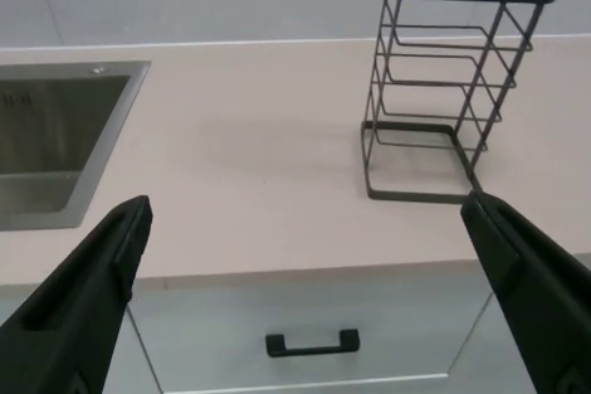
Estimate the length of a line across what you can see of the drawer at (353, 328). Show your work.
Actual span ≈ 34.3 cm
Edge pixels: (145, 343), (474, 320)
Apparent span = sqrt((474 - 145)^2 + (343 - 320)^2) = 330 px
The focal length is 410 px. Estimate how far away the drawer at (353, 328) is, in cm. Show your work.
Distance = focal length * actual span / apparent span = 410 * 34.3 / 330 = 42.6 cm
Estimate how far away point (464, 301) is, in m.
0.403
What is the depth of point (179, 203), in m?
0.408
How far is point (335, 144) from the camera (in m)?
0.492
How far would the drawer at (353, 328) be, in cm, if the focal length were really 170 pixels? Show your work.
Distance = focal length * actual span / apparent span = 170 * 34.3 / 330 = 17.7 cm
